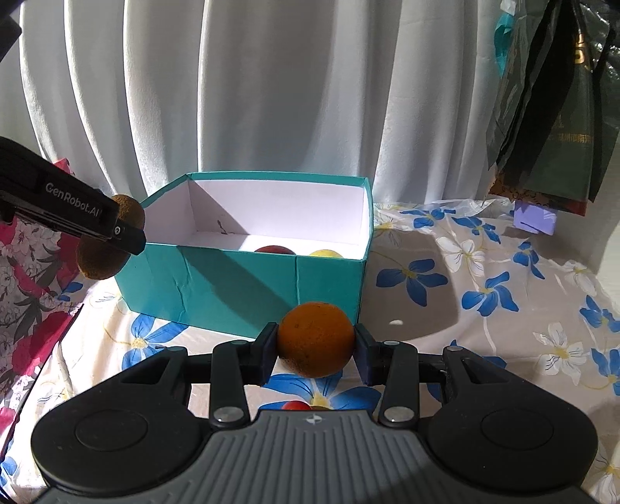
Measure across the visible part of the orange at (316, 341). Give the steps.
True size ~ 3.4 cm
Opposite edges: (316, 302), (316, 377)
Size in pixels = 377 - 302 = 75 px
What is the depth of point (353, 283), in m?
0.228
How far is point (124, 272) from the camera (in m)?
0.272
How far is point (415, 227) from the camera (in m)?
0.486
